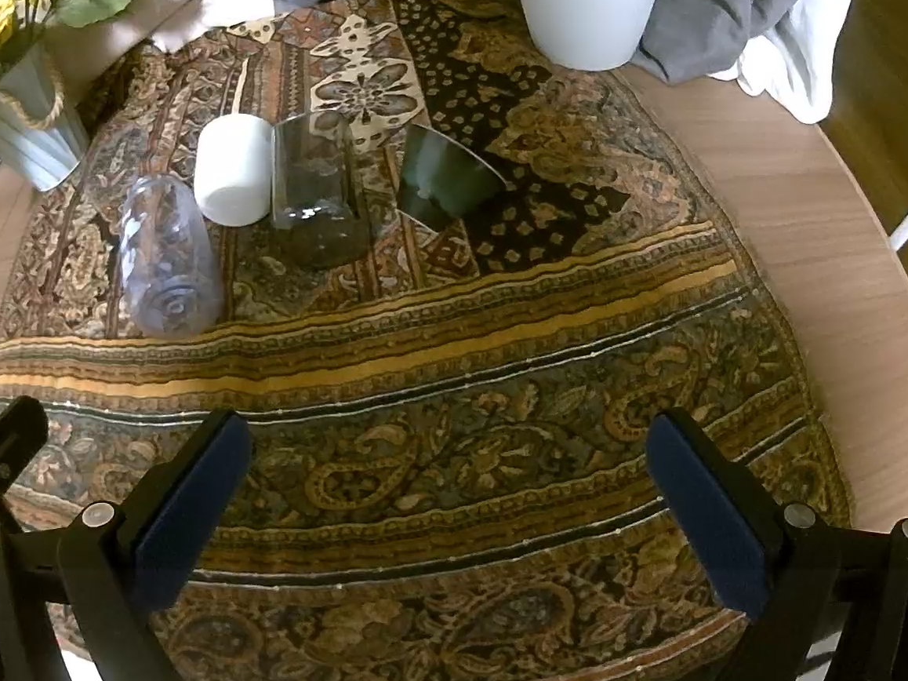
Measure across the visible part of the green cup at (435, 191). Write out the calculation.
Physical size: about 5.5 cm
Edges: (417, 221), (463, 146)
Size in pixels = sqrt((463 - 417)^2 + (221 - 146)^2) = 88 px
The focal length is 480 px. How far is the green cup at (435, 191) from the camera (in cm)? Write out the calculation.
Distance = focal length * physical size / size in pixels = 480 * 5.5 / 88 = 30.0 cm
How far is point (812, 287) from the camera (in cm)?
27.0
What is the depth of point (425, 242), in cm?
32.7
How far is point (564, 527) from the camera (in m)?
0.22
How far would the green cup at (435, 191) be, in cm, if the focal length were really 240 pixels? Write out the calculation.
Distance = focal length * physical size / size in pixels = 240 * 5.5 / 88 = 15.0 cm
